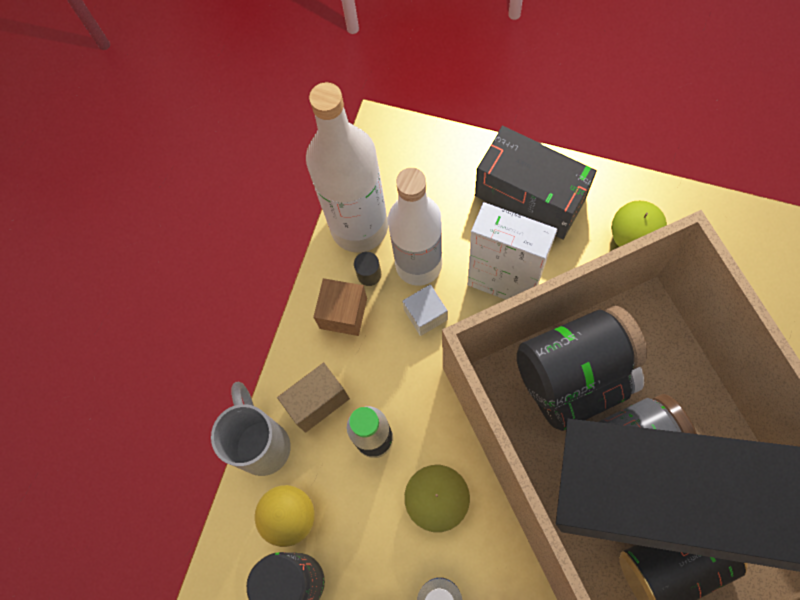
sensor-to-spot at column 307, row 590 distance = 787mm
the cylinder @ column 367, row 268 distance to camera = 964mm
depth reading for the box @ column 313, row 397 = 895mm
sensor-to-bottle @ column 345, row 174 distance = 824mm
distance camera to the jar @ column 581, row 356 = 786mm
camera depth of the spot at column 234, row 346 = 1633mm
